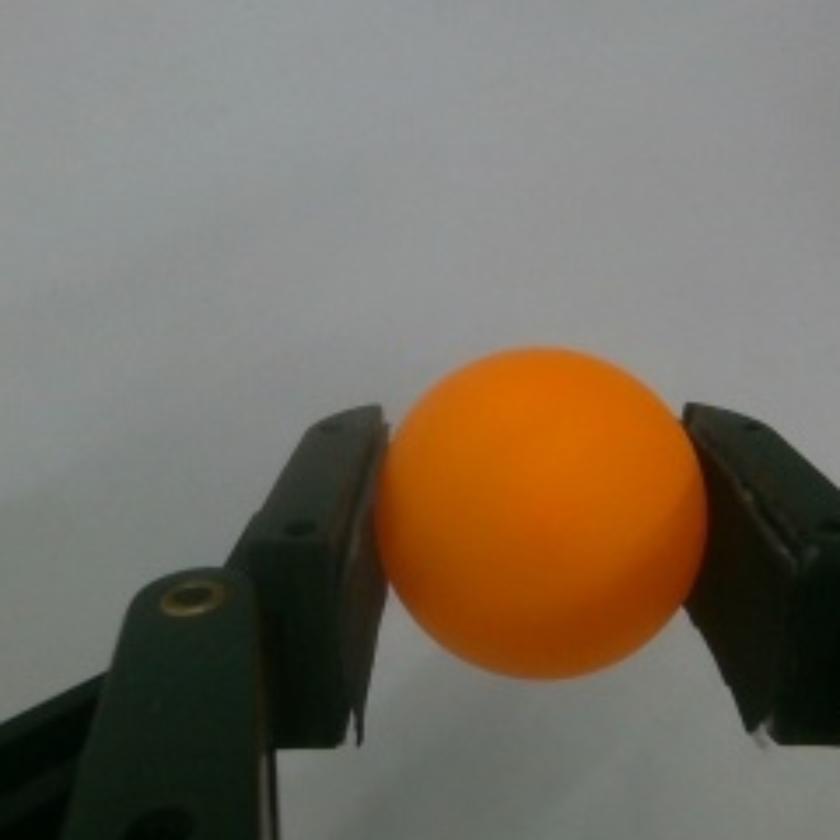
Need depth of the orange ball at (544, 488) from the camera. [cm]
Approx. 6.8 cm.
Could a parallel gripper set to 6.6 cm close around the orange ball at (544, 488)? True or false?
True.
